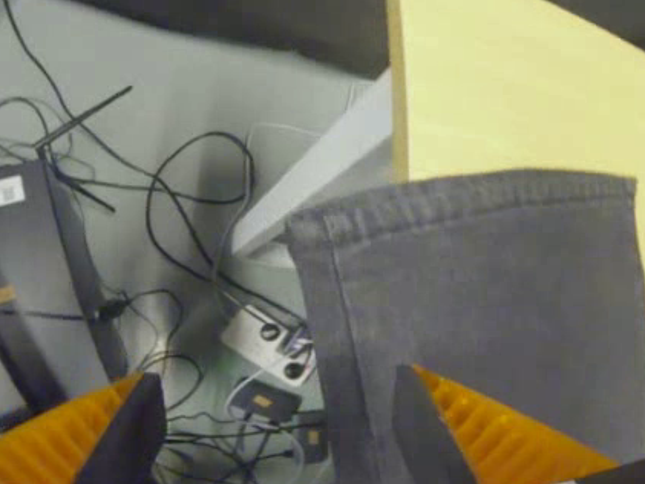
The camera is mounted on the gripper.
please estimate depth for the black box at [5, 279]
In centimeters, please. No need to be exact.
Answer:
about 55 cm
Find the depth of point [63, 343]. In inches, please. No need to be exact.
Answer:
about 22 in
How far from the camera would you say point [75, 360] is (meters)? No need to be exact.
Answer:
about 0.57 m
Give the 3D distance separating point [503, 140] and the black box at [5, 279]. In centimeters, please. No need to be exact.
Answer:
about 61 cm
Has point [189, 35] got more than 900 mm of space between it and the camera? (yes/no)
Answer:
yes
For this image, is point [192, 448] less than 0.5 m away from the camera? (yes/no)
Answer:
no
